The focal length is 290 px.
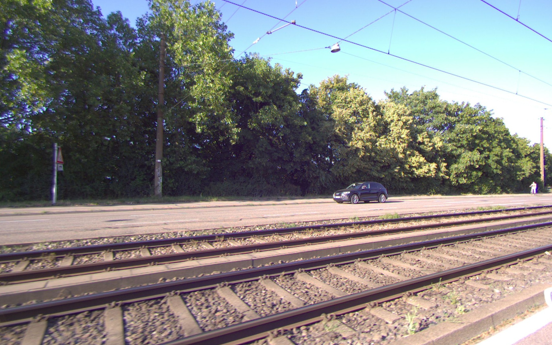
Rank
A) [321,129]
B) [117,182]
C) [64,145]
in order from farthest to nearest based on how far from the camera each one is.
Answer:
[321,129] > [117,182] > [64,145]

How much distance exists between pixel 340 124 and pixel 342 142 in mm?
3680

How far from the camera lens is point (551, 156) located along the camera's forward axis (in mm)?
55446

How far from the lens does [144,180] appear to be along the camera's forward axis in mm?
22114

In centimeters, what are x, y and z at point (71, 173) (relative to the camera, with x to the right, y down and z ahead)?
(-1393, 7, 1992)

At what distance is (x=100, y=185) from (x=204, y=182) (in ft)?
25.0

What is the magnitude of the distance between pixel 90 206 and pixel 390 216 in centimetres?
1554

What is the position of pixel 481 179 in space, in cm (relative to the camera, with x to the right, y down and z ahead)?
(2729, 84, 3884)

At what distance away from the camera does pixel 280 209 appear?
1511 centimetres

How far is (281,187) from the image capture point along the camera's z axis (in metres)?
26.8

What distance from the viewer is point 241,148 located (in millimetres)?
30450

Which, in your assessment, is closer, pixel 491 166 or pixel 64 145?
pixel 64 145

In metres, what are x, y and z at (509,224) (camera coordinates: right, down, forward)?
(7.90, 1.68, 9.87)

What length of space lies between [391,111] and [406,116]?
1.96 meters

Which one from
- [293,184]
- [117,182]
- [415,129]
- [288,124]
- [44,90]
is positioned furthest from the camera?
[415,129]

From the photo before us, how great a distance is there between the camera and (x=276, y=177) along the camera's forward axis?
88.0 feet

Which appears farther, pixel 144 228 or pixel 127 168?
pixel 127 168

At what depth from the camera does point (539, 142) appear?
164 ft

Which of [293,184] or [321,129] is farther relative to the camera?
[321,129]

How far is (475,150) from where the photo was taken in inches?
1457

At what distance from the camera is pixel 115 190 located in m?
21.6

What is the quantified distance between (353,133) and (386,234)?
881 inches

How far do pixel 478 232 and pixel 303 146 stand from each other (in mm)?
19120
